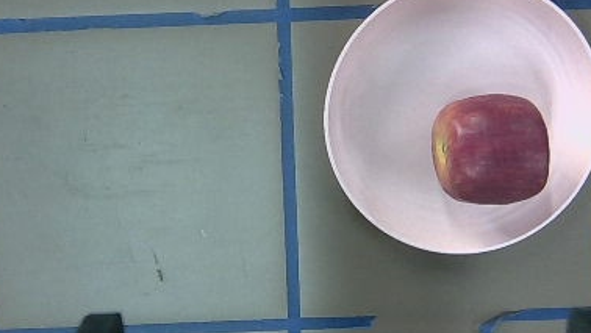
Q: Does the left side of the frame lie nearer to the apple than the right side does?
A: No.
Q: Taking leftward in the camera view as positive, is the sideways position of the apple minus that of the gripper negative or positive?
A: Negative.
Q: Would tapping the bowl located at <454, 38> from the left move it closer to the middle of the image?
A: No.
